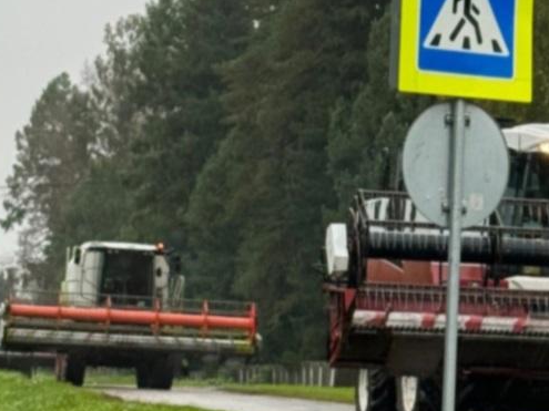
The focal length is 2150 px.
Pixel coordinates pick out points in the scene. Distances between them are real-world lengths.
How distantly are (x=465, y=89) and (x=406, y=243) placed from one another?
35.1 ft

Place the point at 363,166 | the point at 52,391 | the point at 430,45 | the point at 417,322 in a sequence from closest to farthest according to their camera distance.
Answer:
1. the point at 430,45
2. the point at 417,322
3. the point at 52,391
4. the point at 363,166

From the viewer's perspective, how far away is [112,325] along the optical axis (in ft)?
169

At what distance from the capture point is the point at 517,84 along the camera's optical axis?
10.8 metres

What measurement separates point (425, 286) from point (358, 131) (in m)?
51.3

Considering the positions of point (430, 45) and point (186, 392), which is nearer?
point (430, 45)

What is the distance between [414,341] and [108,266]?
39148mm

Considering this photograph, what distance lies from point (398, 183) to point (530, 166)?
1.69 meters

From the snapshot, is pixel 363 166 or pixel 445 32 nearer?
pixel 445 32

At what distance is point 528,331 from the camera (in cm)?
2109

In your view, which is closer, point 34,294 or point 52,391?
point 52,391

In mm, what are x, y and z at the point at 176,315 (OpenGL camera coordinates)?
(-2376, -2675, -52370)

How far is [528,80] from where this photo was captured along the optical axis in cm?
1087

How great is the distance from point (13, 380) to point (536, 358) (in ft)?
107

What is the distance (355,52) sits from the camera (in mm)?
79947

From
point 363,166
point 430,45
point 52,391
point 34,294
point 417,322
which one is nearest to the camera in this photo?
point 430,45

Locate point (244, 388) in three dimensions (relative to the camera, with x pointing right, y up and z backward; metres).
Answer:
(-0.90, -5.52, -64.81)

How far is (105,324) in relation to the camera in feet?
168

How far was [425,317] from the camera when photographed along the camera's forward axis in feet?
68.9

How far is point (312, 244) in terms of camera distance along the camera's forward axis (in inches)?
3122

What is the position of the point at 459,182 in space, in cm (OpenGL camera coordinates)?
(92, 12, -1069)

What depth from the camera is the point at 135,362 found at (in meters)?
53.7

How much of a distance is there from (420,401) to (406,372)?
5.90 ft
